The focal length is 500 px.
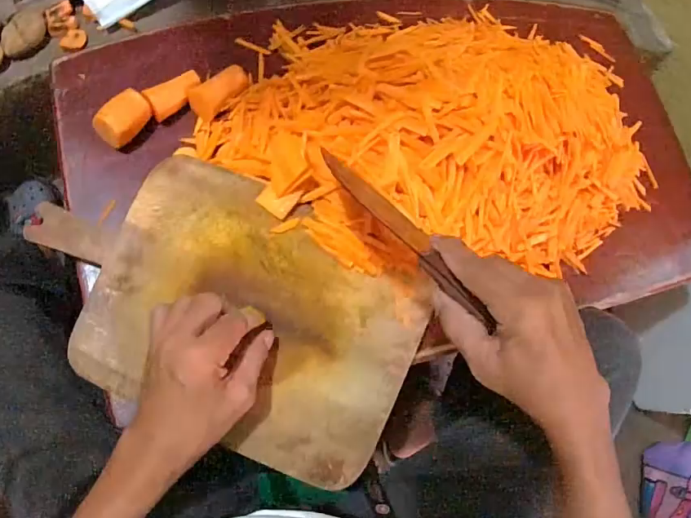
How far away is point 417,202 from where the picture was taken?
1.474 feet

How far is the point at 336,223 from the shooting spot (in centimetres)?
45.7

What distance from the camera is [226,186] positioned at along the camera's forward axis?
0.460 metres

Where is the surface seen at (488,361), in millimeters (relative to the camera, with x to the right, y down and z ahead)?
(97, 64, 321)

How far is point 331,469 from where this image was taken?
1.365ft

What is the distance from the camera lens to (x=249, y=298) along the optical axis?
0.442 meters

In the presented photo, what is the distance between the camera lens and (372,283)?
1.528 ft

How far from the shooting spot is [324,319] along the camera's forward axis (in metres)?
0.454

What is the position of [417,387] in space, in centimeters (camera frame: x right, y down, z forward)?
(7.8, 13.2, 51.0)

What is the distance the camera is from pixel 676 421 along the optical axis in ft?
2.994

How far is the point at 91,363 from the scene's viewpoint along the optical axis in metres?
0.395
